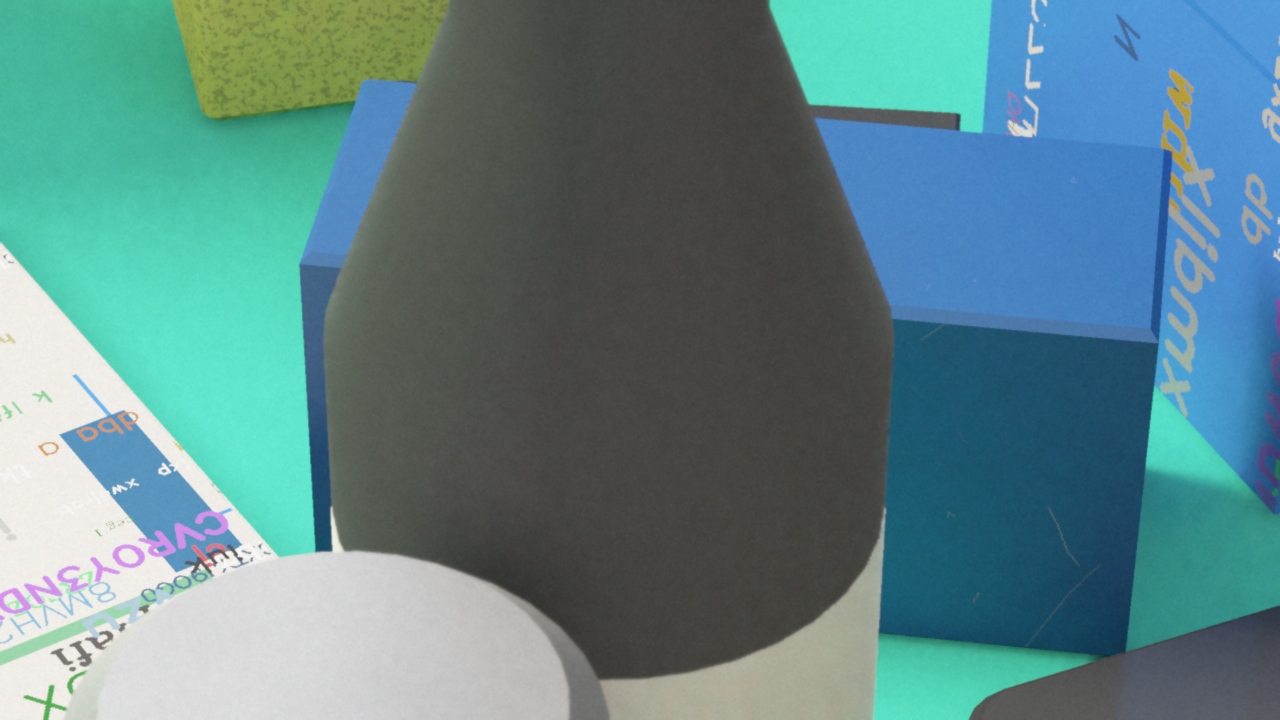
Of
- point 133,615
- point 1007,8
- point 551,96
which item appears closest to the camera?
point 551,96

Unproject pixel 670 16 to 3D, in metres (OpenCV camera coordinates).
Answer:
(0.003, -0.033, 0.391)

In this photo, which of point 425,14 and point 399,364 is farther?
point 425,14

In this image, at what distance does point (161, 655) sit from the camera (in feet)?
1.302

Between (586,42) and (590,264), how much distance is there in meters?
0.023

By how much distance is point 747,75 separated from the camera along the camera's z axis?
40.1cm

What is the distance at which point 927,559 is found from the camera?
588mm

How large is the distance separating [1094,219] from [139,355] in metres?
0.161

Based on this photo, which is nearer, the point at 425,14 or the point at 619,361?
the point at 619,361

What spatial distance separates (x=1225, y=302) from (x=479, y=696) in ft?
0.820

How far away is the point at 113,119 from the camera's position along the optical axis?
2.302 feet

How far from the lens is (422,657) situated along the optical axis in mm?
397

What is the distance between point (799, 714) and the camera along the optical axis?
43.6 cm

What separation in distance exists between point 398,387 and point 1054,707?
18.7 cm

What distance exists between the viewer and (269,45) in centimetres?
69.2

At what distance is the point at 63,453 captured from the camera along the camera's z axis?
0.592 meters

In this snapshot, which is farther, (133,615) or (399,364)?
(133,615)

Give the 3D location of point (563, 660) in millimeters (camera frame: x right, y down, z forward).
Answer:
(-7, 29, 397)

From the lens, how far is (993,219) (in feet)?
1.898

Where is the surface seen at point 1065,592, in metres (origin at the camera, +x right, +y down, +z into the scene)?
(0.061, 0.033, 0.588)

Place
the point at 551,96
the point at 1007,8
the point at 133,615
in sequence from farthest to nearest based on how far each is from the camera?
the point at 1007,8 > the point at 133,615 > the point at 551,96
